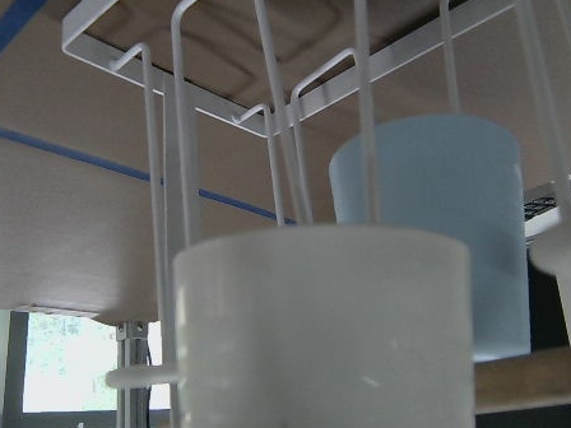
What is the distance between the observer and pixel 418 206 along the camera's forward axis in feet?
0.652

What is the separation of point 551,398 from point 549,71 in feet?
0.769

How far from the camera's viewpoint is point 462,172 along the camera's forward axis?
0.658 ft

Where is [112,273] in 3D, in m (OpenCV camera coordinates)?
(-0.178, 0.061, 0.606)

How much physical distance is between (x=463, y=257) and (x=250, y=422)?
5.4 centimetres

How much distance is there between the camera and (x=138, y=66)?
0.281 metres

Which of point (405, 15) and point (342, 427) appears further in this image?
point (405, 15)

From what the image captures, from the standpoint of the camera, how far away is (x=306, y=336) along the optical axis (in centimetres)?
10.5

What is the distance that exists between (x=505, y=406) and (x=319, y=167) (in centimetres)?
27.4

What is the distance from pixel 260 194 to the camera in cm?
45.1

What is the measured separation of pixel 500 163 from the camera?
0.682ft

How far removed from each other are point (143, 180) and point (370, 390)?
32.9 cm

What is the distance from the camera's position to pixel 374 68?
296mm

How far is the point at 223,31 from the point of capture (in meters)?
0.270

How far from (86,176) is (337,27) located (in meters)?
0.208

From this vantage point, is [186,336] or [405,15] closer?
[186,336]

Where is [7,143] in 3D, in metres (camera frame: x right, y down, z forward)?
(-0.164, -0.042, 0.344)

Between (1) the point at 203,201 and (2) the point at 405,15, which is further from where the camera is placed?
(1) the point at 203,201

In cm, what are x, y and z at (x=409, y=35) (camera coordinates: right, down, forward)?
(6.0, -8.6, 28.3)

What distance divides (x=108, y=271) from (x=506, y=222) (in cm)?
47.7

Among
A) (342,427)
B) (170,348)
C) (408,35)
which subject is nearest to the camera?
(342,427)

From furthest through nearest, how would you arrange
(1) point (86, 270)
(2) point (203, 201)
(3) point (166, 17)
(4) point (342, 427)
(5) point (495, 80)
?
1. (1) point (86, 270)
2. (2) point (203, 201)
3. (5) point (495, 80)
4. (3) point (166, 17)
5. (4) point (342, 427)

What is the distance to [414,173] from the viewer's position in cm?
20.3
